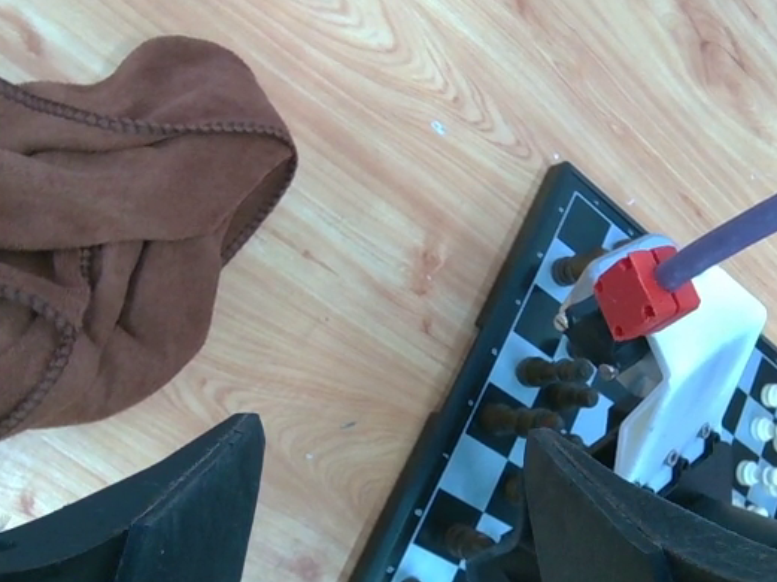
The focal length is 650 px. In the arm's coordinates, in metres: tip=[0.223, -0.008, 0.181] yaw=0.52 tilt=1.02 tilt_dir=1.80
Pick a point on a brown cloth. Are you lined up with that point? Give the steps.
Brown cloth: at (3, 229)
Going straight down, the gripper lands at: (238, 419)
Offset right in the picture ≈ -0.097 m
Offset up in the picture ≈ 0.070 m
Picture right, in the arm's axes = (cos(yaw), sin(yaw)) = (cos(0.52), sin(0.52)) = (0.868, 0.497)
Picture up, in the arm's axes = (-sin(yaw), cos(yaw)) = (-0.497, 0.868)
Move = offset right × picture right + offset up × picture up = -0.097 × (0.868, 0.497) + 0.070 × (-0.497, 0.868) = (-0.119, 0.013) m
Goal = tip + move = (0.223, -0.008) + (-0.119, 0.013) = (0.104, 0.005) m
Distance to move = √((-0.119)² + 0.013²) = 0.120 m
Lined up (within 0.02 m)? 0.120 ≥ 0.02, so no
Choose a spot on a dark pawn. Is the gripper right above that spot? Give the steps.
Dark pawn: at (503, 420)
Going straight down, the gripper lands at: (238, 419)
Offset right in the picture ≈ 0.132 m
Offset up in the picture ≈ 0.001 m
Picture right, in the arm's axes = (cos(yaw), sin(yaw)) = (cos(0.52), sin(0.52)) = (0.868, 0.497)
Picture up, in the arm's axes = (-sin(yaw), cos(yaw)) = (-0.497, 0.868)
Move = offset right × picture right + offset up × picture up = 0.132 × (0.868, 0.497) + 0.001 × (-0.497, 0.868) = (0.114, 0.066) m
Goal = tip + move = (0.223, -0.008) + (0.114, 0.066) = (0.337, 0.058) m
Distance to move = √(0.114² + 0.066²) = 0.132 m
Lined up (within 0.02 m)? 0.132 ≥ 0.02, so no
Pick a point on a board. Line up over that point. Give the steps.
Board: at (464, 464)
Going straight down, the gripper lands at: (238, 419)
Offset right in the picture ≈ 0.117 m
Offset up in the picture ≈ -0.022 m
Picture right, in the arm's axes = (cos(yaw), sin(yaw)) = (cos(0.52), sin(0.52)) = (0.868, 0.497)
Picture up, in the arm's axes = (-sin(yaw), cos(yaw)) = (-0.497, 0.868)
Move = offset right × picture right + offset up × picture up = 0.117 × (0.868, 0.497) + (-0.022) × (-0.497, 0.868) = (0.112, 0.039) m
Goal = tip + move = (0.223, -0.008) + (0.112, 0.039) = (0.335, 0.031) m
Distance to move = √(0.112² + 0.039²) = 0.119 m
Already lined up (within 0.02 m)? 0.119 ≥ 0.02, so no
